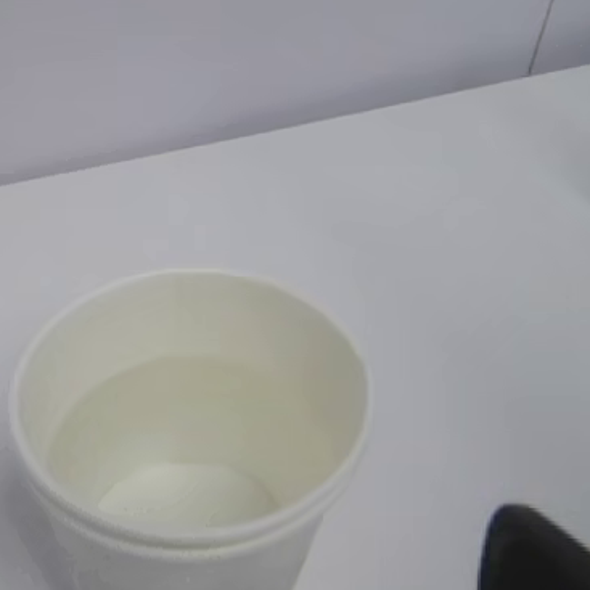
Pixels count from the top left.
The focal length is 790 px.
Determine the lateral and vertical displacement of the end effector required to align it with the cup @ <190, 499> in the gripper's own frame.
left by 0.012 m / down by 0.058 m

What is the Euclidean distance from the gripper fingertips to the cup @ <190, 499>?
0.114 m

